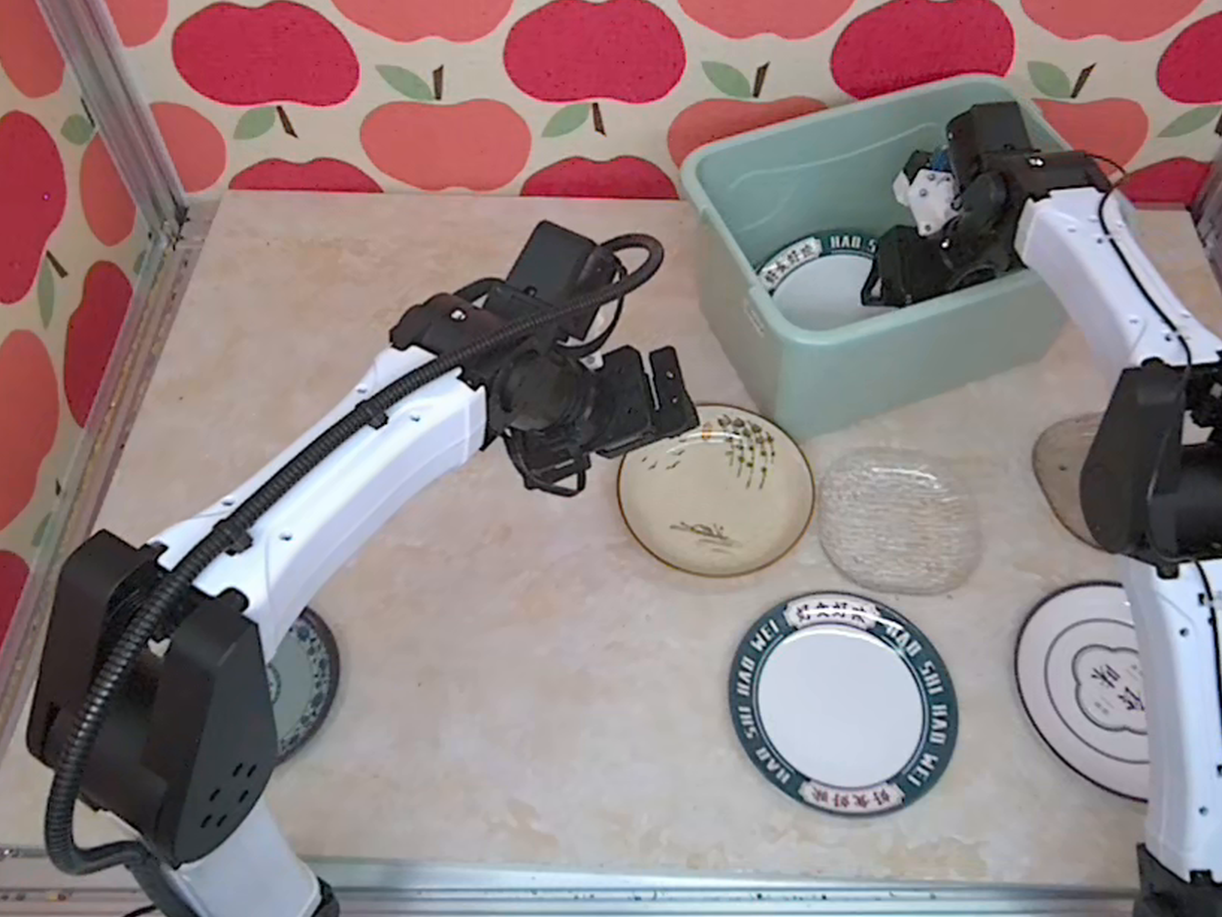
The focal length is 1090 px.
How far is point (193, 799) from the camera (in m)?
0.451
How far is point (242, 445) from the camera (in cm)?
104.5
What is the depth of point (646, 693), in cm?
89.5
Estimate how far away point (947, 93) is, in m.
1.084
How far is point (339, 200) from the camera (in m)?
1.239
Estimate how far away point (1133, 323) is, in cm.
68.4
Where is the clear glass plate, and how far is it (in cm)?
(903, 521), 98.8 cm
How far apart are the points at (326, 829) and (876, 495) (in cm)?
53.8
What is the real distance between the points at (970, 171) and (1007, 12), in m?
0.288
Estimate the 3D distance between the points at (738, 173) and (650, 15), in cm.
19.0
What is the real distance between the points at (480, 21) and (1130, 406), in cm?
72.5
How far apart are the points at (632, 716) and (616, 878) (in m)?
0.118
